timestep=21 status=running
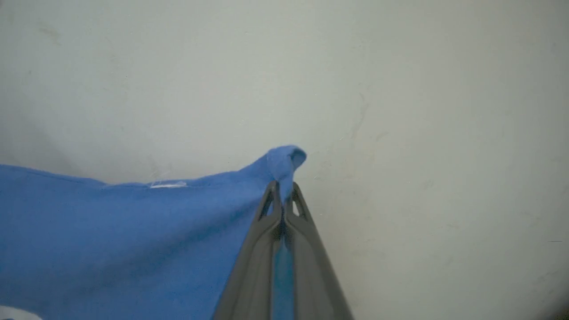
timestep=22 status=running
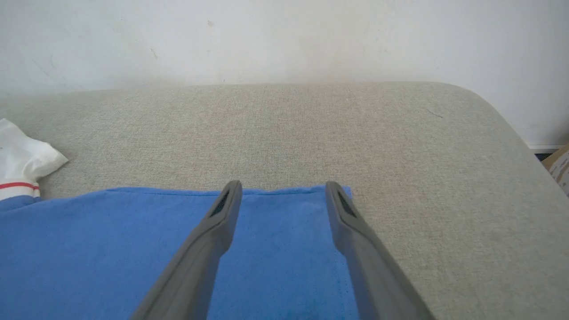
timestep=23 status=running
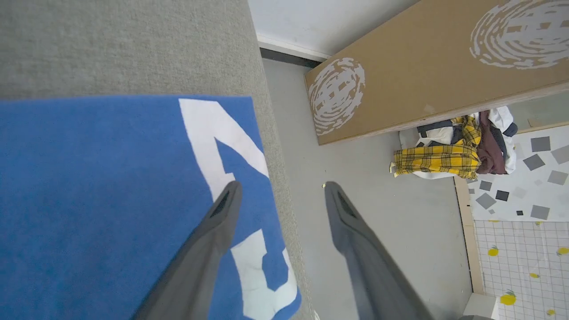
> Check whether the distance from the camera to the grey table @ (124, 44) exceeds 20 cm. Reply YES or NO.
NO
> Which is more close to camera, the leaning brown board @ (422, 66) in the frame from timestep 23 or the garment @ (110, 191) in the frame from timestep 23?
the garment
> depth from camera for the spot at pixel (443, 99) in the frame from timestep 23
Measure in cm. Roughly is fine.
41 cm
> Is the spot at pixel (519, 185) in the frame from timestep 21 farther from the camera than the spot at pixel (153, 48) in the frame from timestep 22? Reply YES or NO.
NO
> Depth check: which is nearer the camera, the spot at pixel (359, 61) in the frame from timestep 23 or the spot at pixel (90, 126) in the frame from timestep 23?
the spot at pixel (90, 126) in the frame from timestep 23
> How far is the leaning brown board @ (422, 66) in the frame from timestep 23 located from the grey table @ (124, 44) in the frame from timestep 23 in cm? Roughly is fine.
50 cm
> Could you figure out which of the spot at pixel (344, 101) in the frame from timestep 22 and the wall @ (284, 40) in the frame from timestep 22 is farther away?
the wall @ (284, 40) in the frame from timestep 22
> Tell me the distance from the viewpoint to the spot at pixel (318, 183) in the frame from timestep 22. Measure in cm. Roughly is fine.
21 cm
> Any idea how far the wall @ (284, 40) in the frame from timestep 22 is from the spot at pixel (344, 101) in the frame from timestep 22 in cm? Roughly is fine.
19 cm
